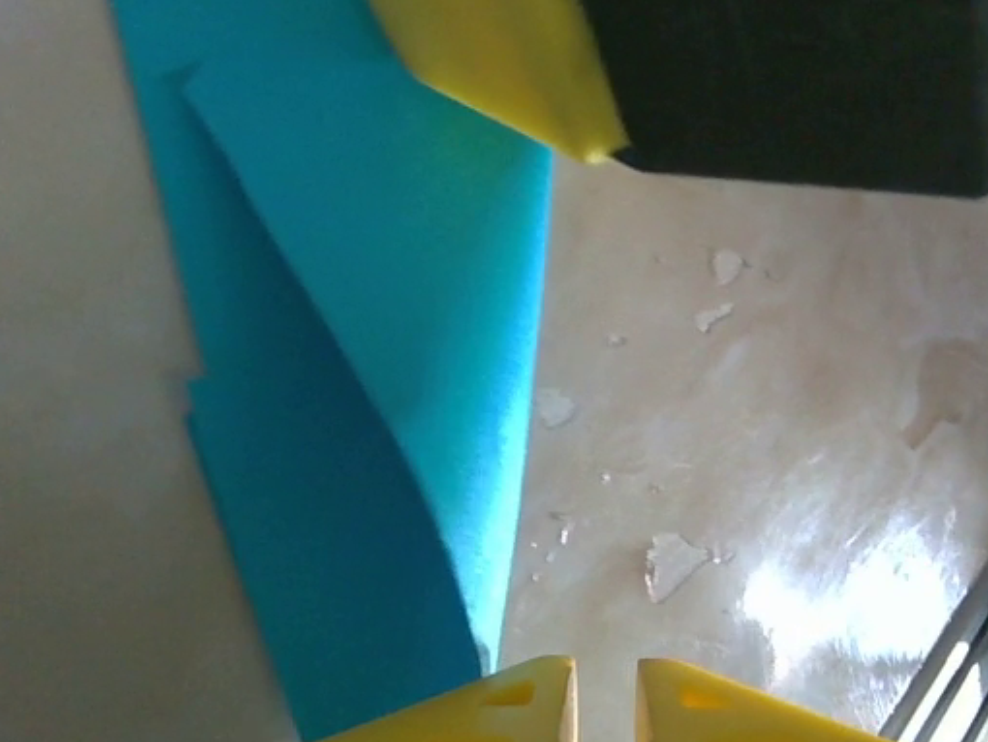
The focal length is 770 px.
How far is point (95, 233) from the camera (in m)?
0.08
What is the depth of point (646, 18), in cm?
6.4
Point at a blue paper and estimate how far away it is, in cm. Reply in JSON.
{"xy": [357, 502], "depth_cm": 9.9}
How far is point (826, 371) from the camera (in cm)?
17.4
